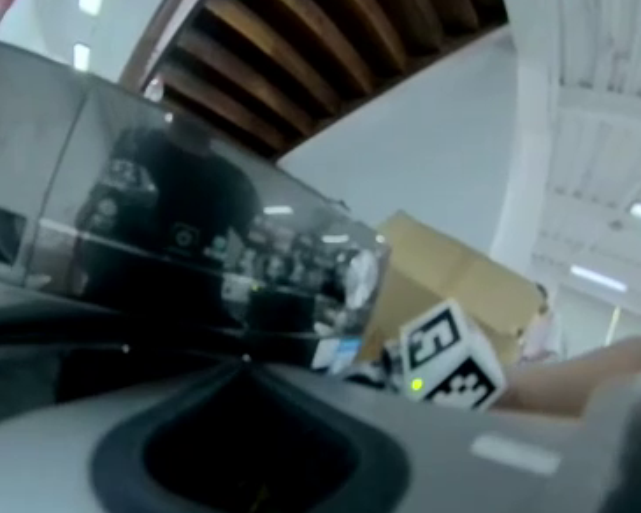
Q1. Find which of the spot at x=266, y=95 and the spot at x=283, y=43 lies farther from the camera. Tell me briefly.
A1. The spot at x=266, y=95.

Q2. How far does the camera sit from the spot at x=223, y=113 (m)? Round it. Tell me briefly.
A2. It's about 1.6 m away.

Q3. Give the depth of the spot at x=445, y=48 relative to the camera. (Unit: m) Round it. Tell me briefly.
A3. The camera is 1.4 m from the spot at x=445, y=48.

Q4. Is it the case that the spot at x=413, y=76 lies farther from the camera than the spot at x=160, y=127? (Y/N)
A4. Y

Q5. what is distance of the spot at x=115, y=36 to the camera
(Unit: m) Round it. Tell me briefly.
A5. Looks like 1.7 m.

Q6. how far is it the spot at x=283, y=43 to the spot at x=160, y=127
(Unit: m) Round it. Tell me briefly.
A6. 1.6 m or so.

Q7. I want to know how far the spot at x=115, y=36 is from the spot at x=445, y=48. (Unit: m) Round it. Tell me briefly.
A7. Around 3.2 m.

